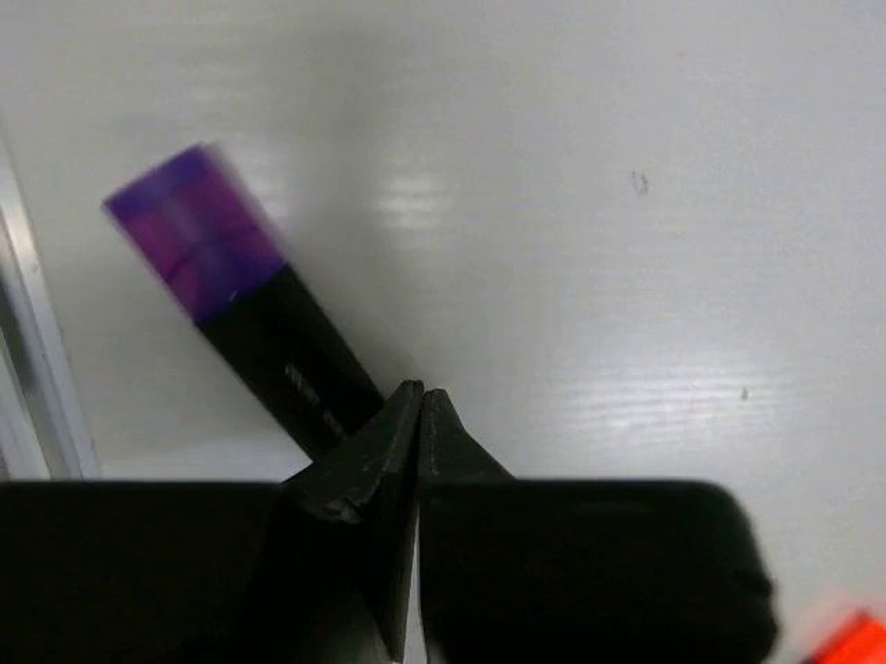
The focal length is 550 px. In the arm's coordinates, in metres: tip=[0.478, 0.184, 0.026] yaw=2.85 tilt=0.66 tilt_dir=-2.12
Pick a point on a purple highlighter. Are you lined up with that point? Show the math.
Purple highlighter: at (229, 291)
Spot straight below the gripper: (416, 386)
Offset right in the picture ~ -0.045 m
Offset up in the picture ~ 0.032 m
Picture right, in the arm's axes = (cos(yaw), sin(yaw)) = (cos(2.85), sin(2.85)) = (-0.958, 0.287)
Picture up, in the arm's axes = (-sin(yaw), cos(yaw)) = (-0.287, -0.958)
Move = offset right * picture right + offset up * picture up = -0.045 * (-0.958, 0.287) + 0.032 * (-0.287, -0.958) = (0.034, -0.044) m
New position = tip + move = (0.478, 0.184) + (0.034, -0.044) = (0.512, 0.140) m
Length of the move = sqrt(0.034**2 + (-0.044)**2) = 0.056 m
Lined up (within 0.02 m)? 0.056 >= 0.02, so no
